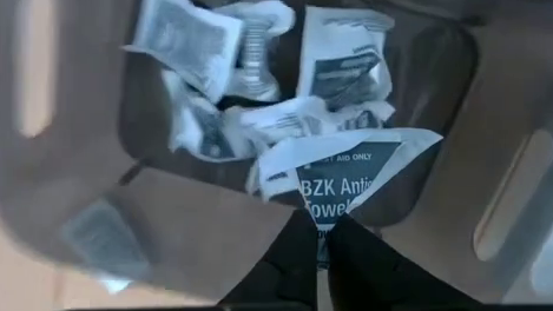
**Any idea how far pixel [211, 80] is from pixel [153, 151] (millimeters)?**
62 mm

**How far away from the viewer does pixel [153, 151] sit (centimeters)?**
21.4 cm

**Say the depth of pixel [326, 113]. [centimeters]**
18.1 cm

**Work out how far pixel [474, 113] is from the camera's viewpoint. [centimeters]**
19.3 cm

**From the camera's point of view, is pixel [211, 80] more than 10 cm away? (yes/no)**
Yes

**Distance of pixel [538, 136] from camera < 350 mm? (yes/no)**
Yes

